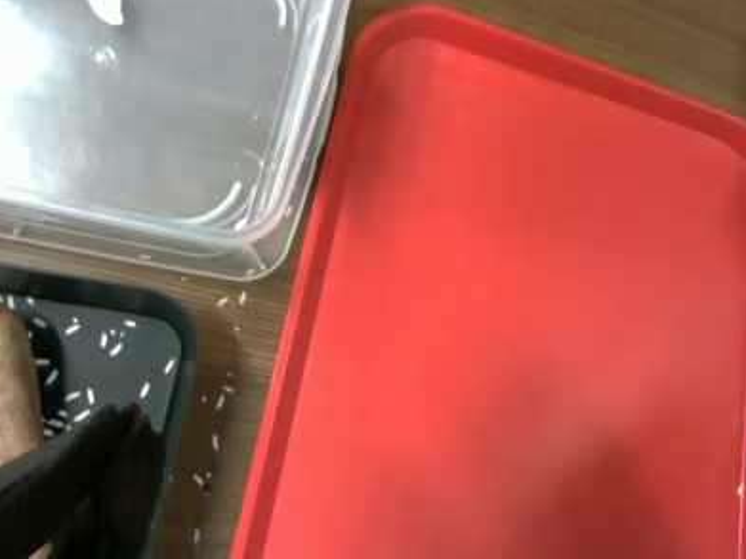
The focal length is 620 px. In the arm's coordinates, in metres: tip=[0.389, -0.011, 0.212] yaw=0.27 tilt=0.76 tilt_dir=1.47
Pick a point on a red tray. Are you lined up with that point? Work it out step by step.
Red tray: pixel (529, 371)
Going straight down, the gripper lands at: (304, 391)
Gap right in the image ~ 0.120 m
Gap up in the image ~ 0.011 m
Image right, in the arm's axes = (cos(yaw), sin(yaw)) = (cos(0.27), sin(0.27)) = (0.964, 0.267)
Image up, in the arm's axes = (-sin(yaw), cos(yaw)) = (-0.267, 0.964)
Move = gap right * image right + gap up * image up = 0.120 * (0.964, 0.267) + 0.011 * (-0.267, 0.964) = (0.113, 0.043) m
New position = tip + move = (0.389, -0.011) + (0.113, 0.043) = (0.502, 0.032) m
Length of the move = sqrt(0.113**2 + 0.043**2) = 0.121 m
Lined up (within 0.02 m)? 0.121 >= 0.02, so no
